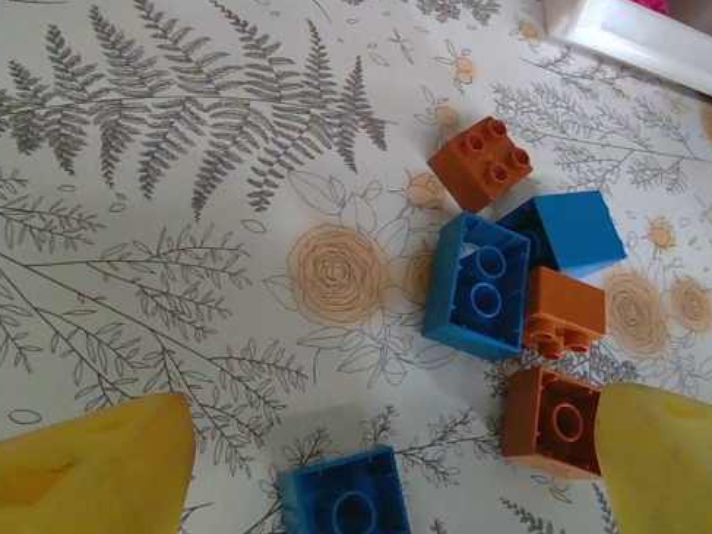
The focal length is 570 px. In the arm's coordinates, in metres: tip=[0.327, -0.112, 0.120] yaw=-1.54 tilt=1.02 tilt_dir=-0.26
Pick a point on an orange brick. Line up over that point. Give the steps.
Orange brick: at (551, 416)
Going straight down, the gripper lands at: (256, 466)
Offset right in the picture ≈ 0.099 m
Offset up in the picture ≈ 0.017 m
Picture right, in the arm's axes = (cos(yaw), sin(yaw)) = (cos(-1.54), sin(-1.54)) = (0.031, -1.000)
Picture up, in the arm's axes = (-sin(yaw), cos(yaw)) = (1.000, 0.031)
Move = offset right · picture right + offset up · picture up = 0.099 · (0.031, -1.000) + 0.017 · (1.000, 0.031) = (0.020, -0.098) m
Goal = tip + move = (0.327, -0.112) + (0.020, -0.098) = (0.347, -0.210) m
Distance to move = √(0.020² + (-0.098)²) = 0.100 m
Lined up already (within 0.02 m)? 0.100 ≥ 0.02, so no
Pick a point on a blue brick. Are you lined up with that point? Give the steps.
Blue brick: at (345, 508)
Going straight down, the gripper lands at: (256, 466)
Offset right in the picture ≈ 0.024 m
Offset up in the picture ≈ -0.012 m
Picture right, in the arm's axes = (cos(yaw), sin(yaw)) = (cos(-1.54), sin(-1.54)) = (0.031, -1.000)
Picture up, in the arm's axes = (-sin(yaw), cos(yaw)) = (1.000, 0.031)
Move = offset right · picture right + offset up · picture up = 0.024 · (0.031, -1.000) + (-0.012) · (1.000, 0.031) = (-0.011, -0.024) m
Goal = tip + move = (0.327, -0.112) + (-0.011, -0.024) = (0.316, -0.136) m
Distance to move = √((-0.011)² + (-0.024)²) = 0.026 m
Lined up (within 0.02 m)? 0.026 ≥ 0.02, so no
